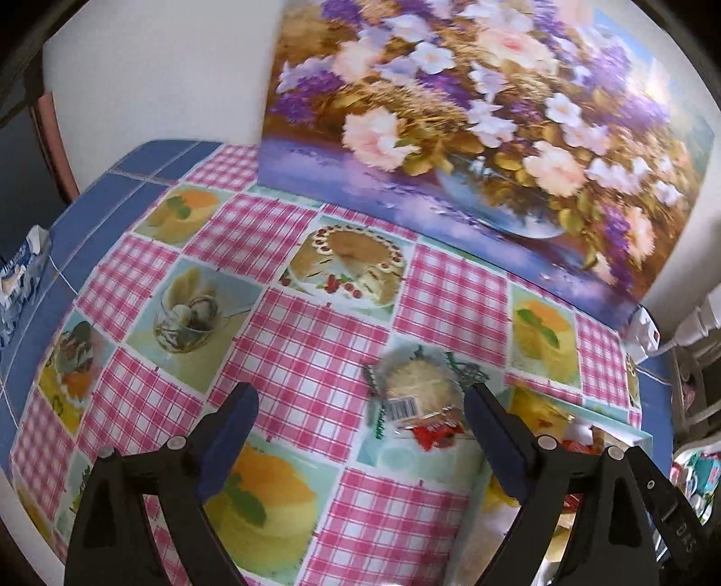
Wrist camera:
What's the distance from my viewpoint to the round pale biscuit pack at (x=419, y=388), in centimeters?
20
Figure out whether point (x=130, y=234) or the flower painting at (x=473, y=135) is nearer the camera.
flower painting at (x=473, y=135)
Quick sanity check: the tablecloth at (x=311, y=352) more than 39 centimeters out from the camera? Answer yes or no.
No
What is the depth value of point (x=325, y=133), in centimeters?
27
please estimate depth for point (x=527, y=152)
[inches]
9
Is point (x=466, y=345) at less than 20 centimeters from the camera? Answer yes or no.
No
